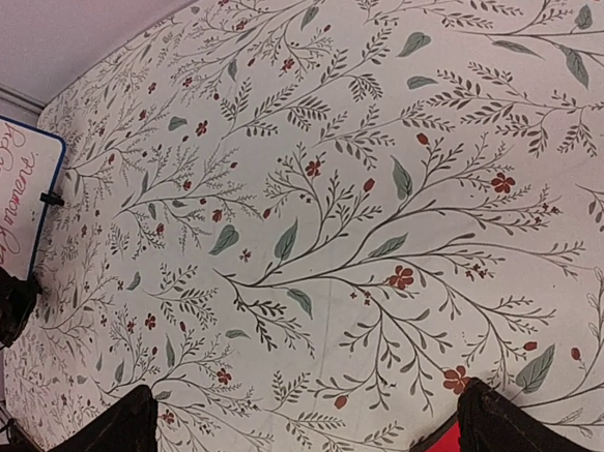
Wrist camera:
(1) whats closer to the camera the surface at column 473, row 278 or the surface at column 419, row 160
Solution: The surface at column 473, row 278
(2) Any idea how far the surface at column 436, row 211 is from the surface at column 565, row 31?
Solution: 182 mm
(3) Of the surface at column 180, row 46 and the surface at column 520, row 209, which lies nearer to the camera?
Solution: The surface at column 520, row 209
